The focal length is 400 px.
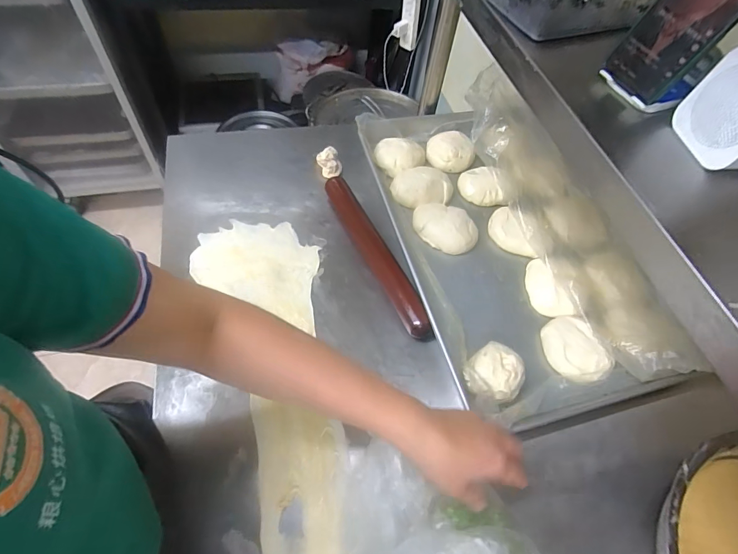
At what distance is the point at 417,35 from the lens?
135.6 centimetres

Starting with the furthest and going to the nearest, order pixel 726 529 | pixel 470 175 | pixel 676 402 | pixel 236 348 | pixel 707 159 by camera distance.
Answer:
pixel 470 175 → pixel 676 402 → pixel 726 529 → pixel 707 159 → pixel 236 348

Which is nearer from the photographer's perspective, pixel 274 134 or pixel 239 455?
pixel 239 455

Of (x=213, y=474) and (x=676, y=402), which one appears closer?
(x=213, y=474)

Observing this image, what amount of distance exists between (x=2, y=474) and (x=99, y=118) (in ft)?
5.27

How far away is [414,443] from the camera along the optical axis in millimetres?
352

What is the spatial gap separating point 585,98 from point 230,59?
2023 millimetres

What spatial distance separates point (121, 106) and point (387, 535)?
1.58 metres

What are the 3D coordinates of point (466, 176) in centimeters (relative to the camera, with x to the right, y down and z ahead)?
(18.8, -19.3, 76.2)

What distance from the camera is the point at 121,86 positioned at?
1.35 meters

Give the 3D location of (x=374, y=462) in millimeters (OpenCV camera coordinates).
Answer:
(6, 206, 440)

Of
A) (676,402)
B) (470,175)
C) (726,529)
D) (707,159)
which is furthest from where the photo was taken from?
(470,175)

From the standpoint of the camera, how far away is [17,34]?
3.893 feet

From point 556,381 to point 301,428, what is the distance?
14.08 inches

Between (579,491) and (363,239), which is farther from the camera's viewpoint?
(363,239)

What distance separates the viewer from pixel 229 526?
44.0cm

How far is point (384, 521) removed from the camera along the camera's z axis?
0.41 meters

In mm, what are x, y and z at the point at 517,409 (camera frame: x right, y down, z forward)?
(189, 168, 505)

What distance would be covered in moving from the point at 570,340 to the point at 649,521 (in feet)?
0.79

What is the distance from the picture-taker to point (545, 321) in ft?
2.04

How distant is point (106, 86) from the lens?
4.335ft

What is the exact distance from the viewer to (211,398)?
51.6cm

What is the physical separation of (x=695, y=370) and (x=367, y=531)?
0.49 m
